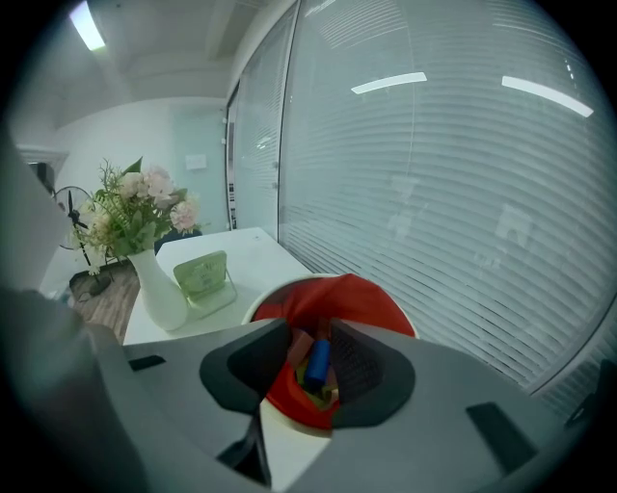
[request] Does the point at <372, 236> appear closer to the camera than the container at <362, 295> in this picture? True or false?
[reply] False.
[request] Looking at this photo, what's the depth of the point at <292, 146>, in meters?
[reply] 0.538 meters.
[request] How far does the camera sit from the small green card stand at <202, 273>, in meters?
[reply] 0.304 meters.
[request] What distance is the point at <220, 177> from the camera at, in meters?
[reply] 1.977 meters.
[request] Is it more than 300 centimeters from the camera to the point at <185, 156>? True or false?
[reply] False.
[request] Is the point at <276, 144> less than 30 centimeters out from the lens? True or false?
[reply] False.
